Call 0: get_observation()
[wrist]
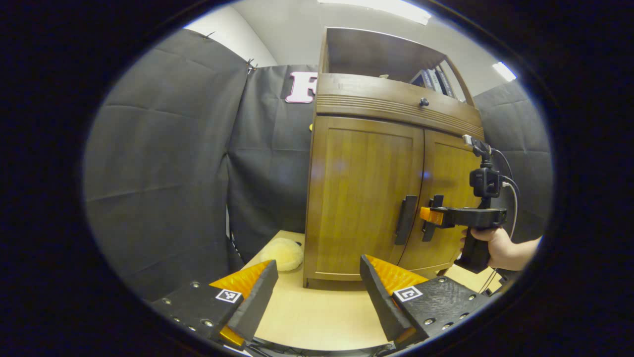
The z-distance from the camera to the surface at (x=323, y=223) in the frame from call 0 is twenty-nine centimetres.
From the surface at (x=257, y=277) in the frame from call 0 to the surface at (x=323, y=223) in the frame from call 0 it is twenty-one centimetres.
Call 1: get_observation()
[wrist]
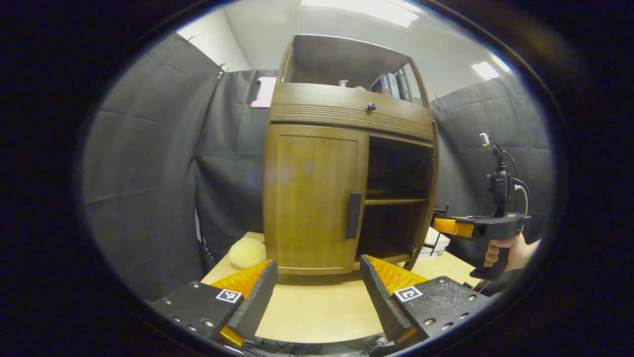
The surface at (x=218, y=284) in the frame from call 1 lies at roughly seven centimetres from the camera.
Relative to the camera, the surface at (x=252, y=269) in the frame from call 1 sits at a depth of ten centimetres.
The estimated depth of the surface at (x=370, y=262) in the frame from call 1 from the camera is eleven centimetres.
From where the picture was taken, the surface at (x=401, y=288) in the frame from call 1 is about seven centimetres away.
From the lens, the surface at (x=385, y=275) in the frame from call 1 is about nine centimetres away.
